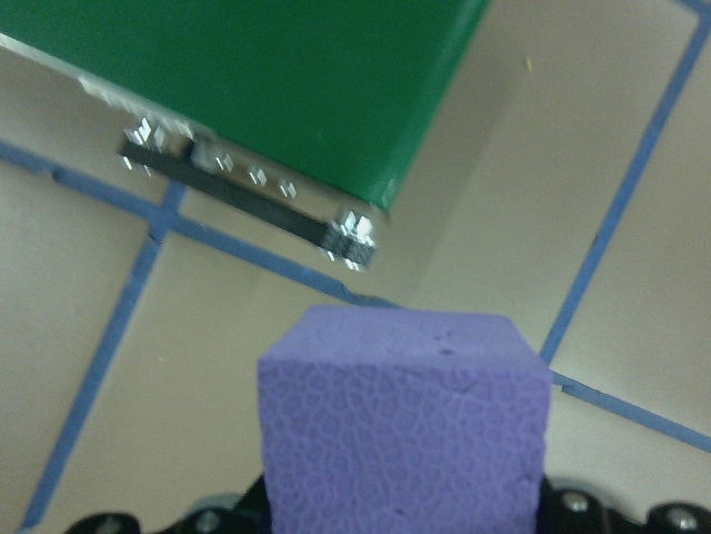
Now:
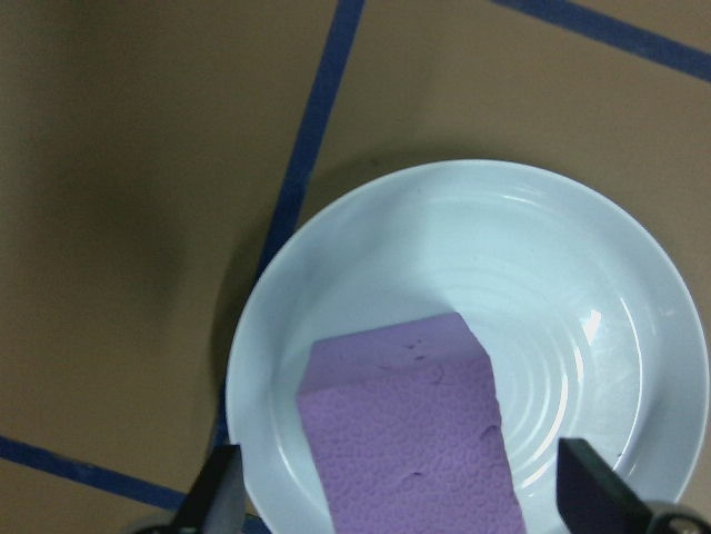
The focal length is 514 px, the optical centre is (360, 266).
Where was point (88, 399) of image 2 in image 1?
out of view
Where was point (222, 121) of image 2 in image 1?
hidden
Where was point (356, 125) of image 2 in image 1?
hidden
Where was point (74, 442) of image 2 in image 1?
out of view
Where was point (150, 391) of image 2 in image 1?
out of view
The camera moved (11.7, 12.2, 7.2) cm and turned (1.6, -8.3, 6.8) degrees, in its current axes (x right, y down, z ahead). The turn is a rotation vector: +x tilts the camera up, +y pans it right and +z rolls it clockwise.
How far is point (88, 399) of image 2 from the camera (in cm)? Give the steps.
Same point in image 1: out of view, so can't triangulate
Depth ~ 23.3 cm
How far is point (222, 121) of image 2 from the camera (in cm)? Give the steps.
Same point in image 1: hidden, so can't triangulate
Depth ~ 21.5 cm
